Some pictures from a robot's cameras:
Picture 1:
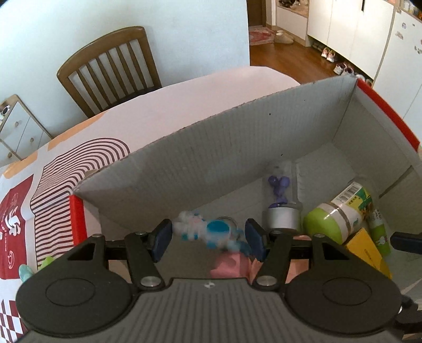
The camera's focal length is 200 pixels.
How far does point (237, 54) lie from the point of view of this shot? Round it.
97 centimetres
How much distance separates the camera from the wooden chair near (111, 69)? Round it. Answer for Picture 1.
79 centimetres
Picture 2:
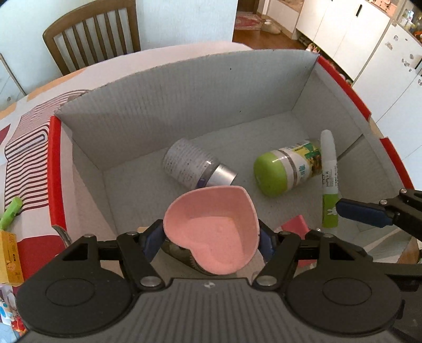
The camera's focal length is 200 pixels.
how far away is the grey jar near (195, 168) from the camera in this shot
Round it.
18 centimetres
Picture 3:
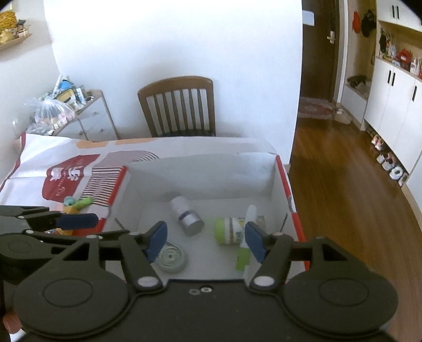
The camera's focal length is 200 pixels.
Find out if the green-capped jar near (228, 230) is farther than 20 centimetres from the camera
yes
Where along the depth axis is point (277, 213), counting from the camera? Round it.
32 centimetres
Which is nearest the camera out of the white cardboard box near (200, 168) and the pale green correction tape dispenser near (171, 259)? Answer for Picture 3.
the pale green correction tape dispenser
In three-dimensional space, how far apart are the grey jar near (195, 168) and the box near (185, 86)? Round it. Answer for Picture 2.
8 centimetres
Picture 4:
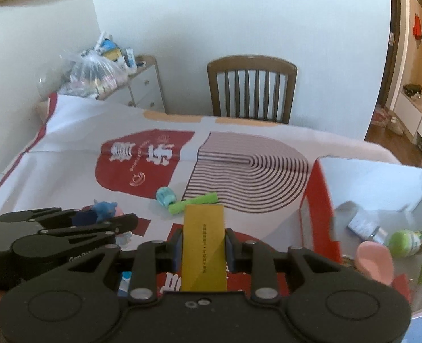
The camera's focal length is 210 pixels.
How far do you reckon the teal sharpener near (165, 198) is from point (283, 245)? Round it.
20 centimetres
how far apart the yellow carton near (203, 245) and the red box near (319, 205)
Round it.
18 centimetres
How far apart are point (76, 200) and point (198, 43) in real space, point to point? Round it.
98 centimetres
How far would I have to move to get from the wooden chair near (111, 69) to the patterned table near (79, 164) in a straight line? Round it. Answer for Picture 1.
78 centimetres
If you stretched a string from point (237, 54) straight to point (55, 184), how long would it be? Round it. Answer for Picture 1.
110 centimetres
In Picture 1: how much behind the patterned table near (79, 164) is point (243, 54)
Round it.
72 centimetres
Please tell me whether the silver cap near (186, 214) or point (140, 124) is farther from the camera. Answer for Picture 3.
point (140, 124)
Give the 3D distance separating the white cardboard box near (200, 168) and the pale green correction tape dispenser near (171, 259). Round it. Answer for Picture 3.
17 centimetres
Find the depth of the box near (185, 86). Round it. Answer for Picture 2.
17 centimetres
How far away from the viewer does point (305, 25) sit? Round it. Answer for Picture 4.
78 centimetres
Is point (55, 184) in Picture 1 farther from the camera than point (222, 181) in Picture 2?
yes
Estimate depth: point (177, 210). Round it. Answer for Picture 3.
34 centimetres
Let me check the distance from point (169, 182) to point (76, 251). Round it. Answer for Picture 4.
28 centimetres
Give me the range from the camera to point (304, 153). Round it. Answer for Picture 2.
19 centimetres
